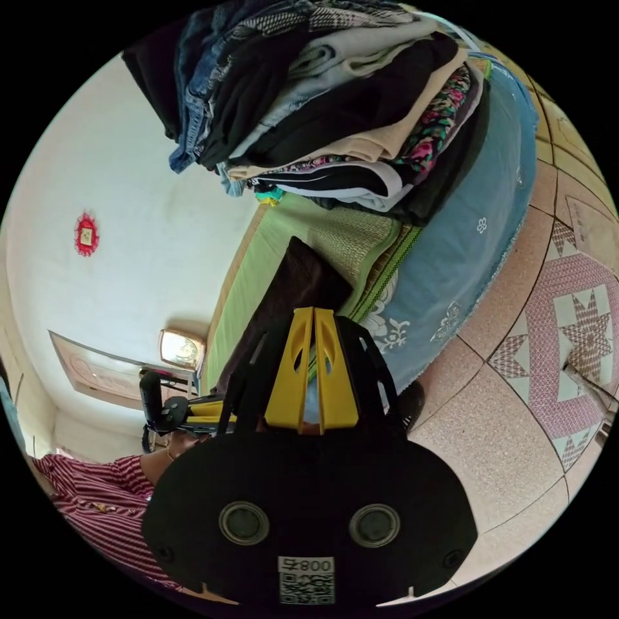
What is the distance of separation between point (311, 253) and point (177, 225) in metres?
1.270

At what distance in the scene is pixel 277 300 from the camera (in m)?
0.452

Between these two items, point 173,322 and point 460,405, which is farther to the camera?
point 173,322

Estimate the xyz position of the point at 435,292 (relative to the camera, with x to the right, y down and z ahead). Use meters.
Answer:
(0.224, -0.042, 0.286)

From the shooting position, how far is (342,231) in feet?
1.150

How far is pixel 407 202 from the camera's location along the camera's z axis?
186 mm

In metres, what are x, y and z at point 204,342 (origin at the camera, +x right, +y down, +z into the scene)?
(-1.064, 0.269, 1.603)

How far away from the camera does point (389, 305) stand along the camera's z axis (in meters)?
0.289

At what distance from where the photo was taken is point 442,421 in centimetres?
68.7

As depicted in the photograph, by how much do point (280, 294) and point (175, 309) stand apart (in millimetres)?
1434

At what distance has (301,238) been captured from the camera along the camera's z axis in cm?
51.1

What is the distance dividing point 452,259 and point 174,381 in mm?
2419

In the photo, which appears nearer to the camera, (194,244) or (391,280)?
(391,280)

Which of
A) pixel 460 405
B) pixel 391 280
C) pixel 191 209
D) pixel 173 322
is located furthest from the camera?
pixel 173 322

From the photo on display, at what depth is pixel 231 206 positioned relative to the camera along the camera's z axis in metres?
1.120

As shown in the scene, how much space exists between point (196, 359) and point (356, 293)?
1.884 m

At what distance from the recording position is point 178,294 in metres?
1.283

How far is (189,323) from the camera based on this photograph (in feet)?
4.807

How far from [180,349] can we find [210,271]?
2.823ft

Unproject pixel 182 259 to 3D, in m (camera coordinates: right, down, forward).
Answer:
(-1.007, -0.430, 1.158)

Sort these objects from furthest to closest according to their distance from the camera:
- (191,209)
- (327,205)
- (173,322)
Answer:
(173,322), (191,209), (327,205)

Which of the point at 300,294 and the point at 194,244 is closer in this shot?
the point at 300,294

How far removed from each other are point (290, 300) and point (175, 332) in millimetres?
1600
